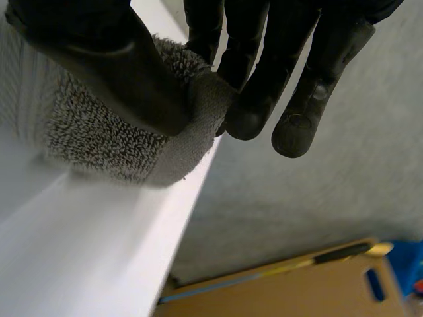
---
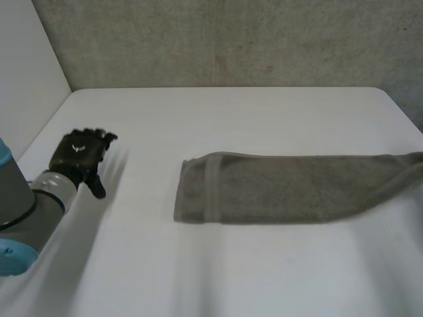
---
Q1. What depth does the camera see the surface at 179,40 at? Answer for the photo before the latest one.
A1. 23 inches

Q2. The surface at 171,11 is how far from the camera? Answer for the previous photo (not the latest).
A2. 23 inches

